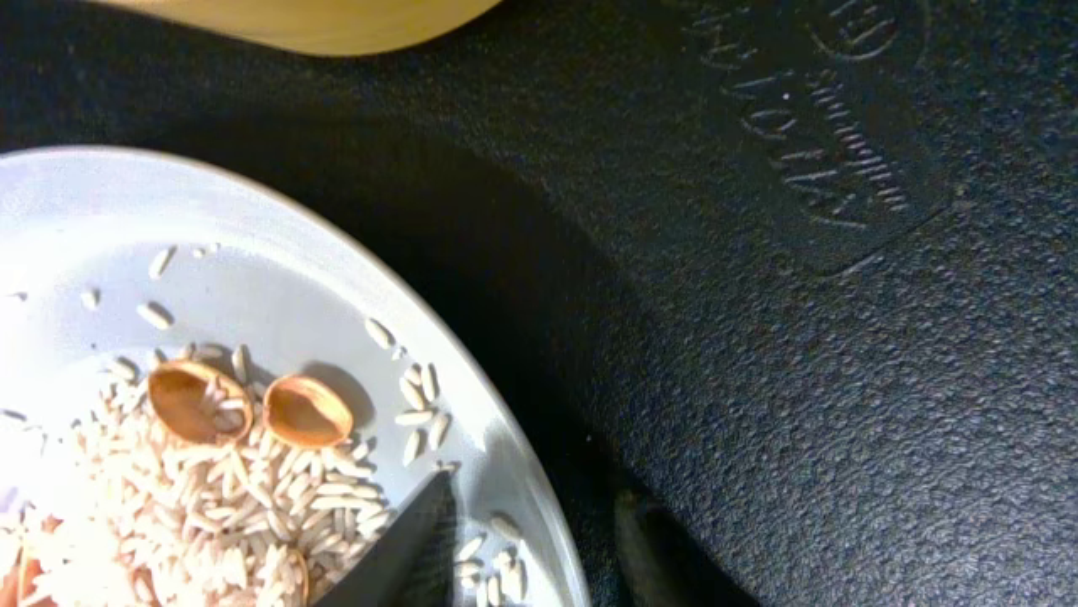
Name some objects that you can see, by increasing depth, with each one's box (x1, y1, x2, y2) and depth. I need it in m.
white rice grain: [488, 514, 522, 543]; 0.098 m
white rice grain: [421, 364, 438, 403]; 0.099 m
white rice grain: [428, 413, 451, 450]; 0.100 m
white rice grain: [364, 319, 394, 349]; 0.101 m
white rice grain: [231, 344, 249, 384]; 0.107 m
white rice grain: [136, 302, 173, 330]; 0.111 m
white rice grain: [106, 357, 138, 383]; 0.112 m
white plate: [0, 148, 590, 607]; 0.113 m

